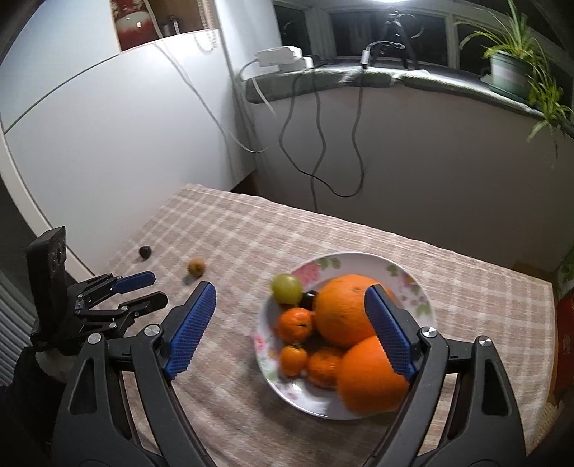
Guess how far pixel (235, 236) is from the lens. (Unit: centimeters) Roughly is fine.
Pixel (235, 236) sits about 35 centimeters away.
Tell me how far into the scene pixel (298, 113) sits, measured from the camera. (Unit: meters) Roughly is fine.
Pixel (298, 113) sits about 0.52 meters away.
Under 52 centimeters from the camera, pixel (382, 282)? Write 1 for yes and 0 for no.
1
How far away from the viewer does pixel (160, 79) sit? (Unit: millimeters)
It's about 378 millimeters away.
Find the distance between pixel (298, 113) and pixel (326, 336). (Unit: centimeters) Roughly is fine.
Close to 52 centimeters.
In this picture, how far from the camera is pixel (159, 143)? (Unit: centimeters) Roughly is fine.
Around 45 centimeters.
